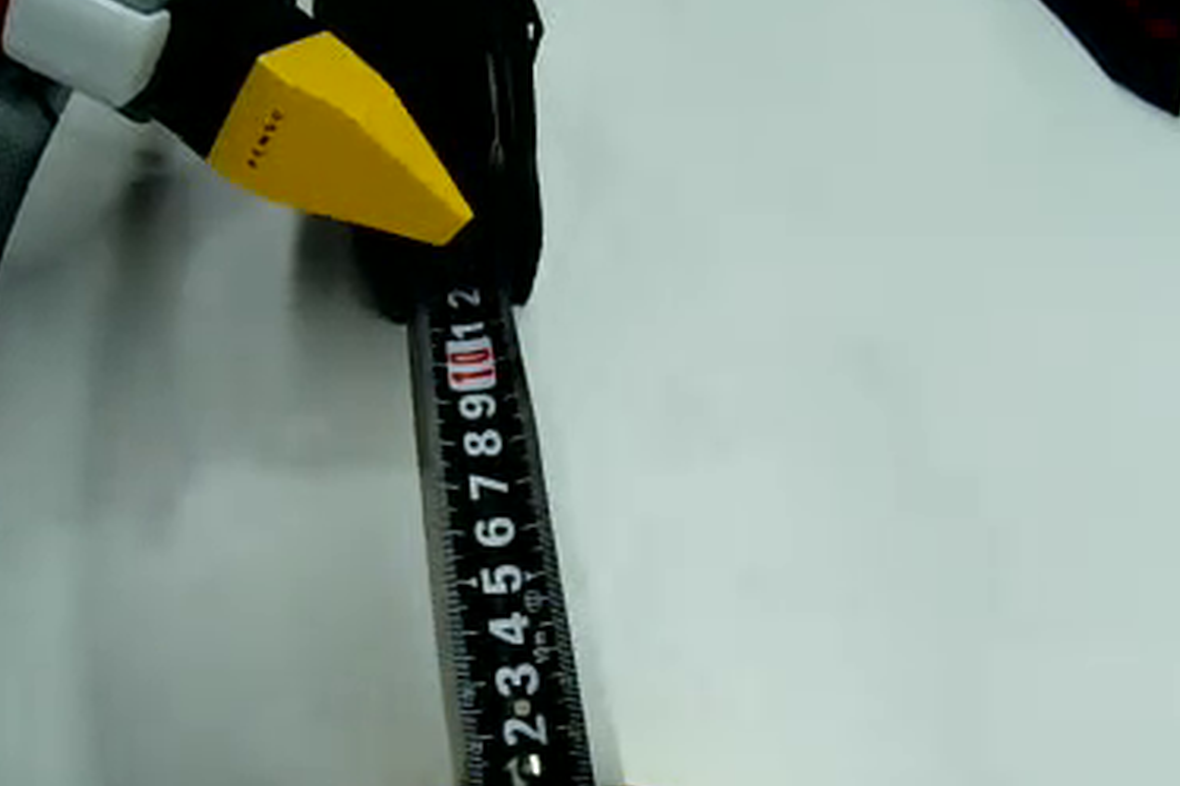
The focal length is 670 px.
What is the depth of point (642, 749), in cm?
12.9
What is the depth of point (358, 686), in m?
0.135
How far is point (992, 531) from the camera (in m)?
0.142
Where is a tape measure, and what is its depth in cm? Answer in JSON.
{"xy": [503, 613], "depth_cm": 11.9}
